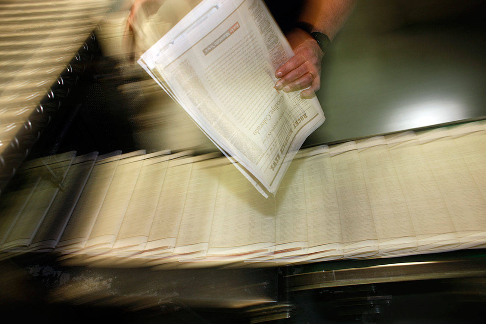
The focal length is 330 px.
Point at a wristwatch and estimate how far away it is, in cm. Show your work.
Position in the image: (315, 35)
Edges: (297, 21), (328, 45)
Size in pixels = √((328 - 297)² + (45 - 21)²) = 39 px
True size ≈ 6.8 cm
Depth = focal length × true size / size in pixels = 330 × 6.8 / 39 = 57.5 cm
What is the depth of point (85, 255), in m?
0.417
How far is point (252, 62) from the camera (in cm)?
39.3
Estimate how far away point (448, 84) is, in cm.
55.2
